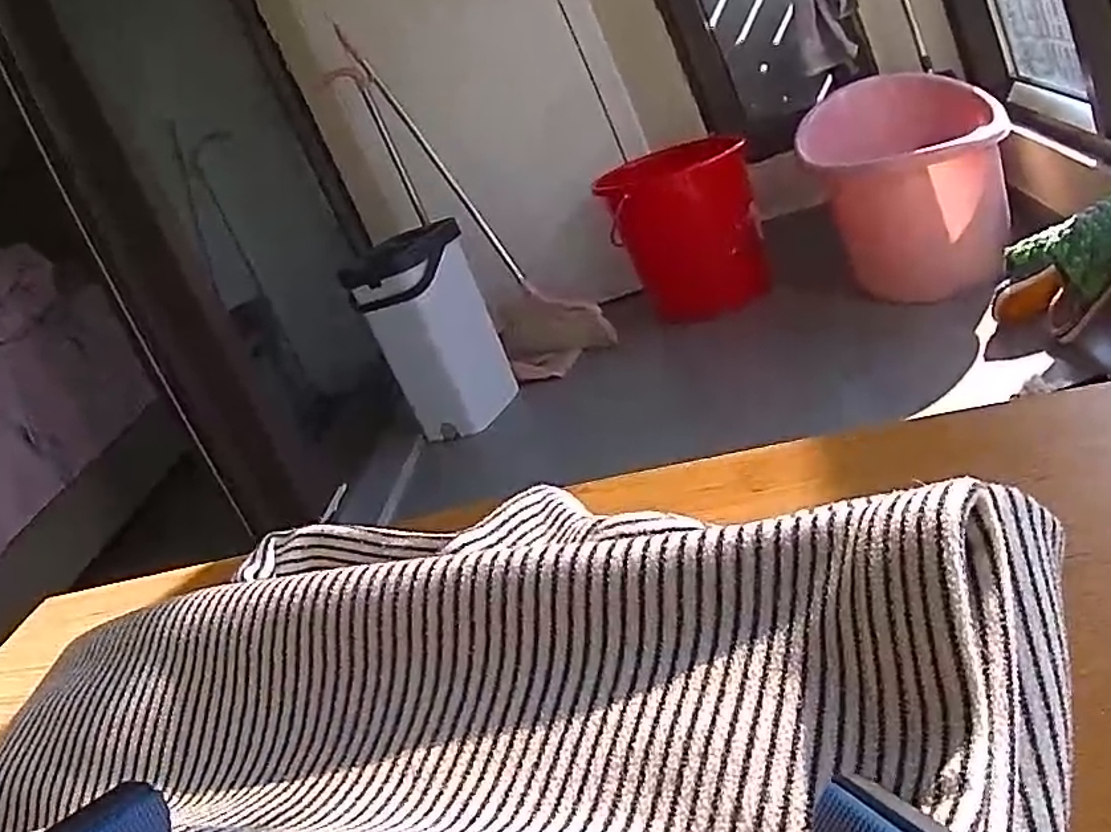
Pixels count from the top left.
<question>which direction in depth does the striped cloth at (x=487, y=786) travel to get to the pink tub at (x=891, y=122): farther from the camera or closer to it?</question>
<answer>Farther.</answer>
<question>If the robot picked up the striped cloth at (x=487, y=786) and set it down at the white bin at (x=420, y=302), would the object move farther from the camera or closer to the camera?</question>
<answer>Farther.</answer>
<question>With the gripper camera fixed, should the pink tub at (x=891, y=122) be shifted right or left to centre it horizontally?</question>
<answer>Left.</answer>
<question>In comparison with the red bucket at (x=686, y=207), is the white bin at (x=420, y=302) positioned left or right in the photo?</question>
<answer>Left.</answer>
